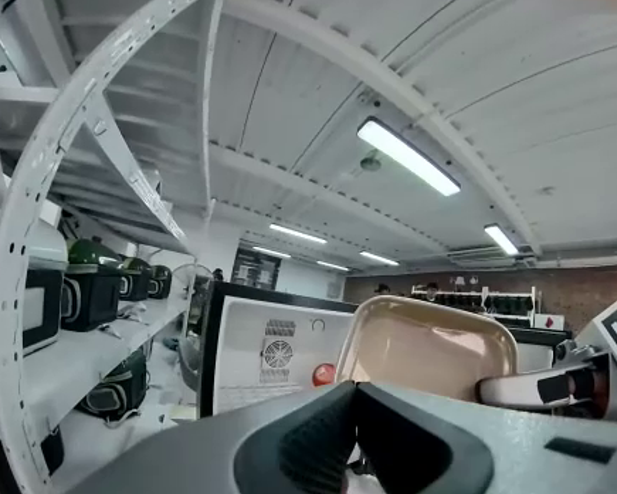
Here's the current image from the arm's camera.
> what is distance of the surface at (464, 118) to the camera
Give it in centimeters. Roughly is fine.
141 centimeters
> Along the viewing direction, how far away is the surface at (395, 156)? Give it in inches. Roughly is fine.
66 inches
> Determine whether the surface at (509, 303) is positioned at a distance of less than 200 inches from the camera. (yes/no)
yes
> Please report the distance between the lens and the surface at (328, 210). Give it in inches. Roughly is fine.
150 inches
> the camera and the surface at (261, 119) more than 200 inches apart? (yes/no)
no
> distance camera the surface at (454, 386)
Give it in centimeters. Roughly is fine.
14 centimeters
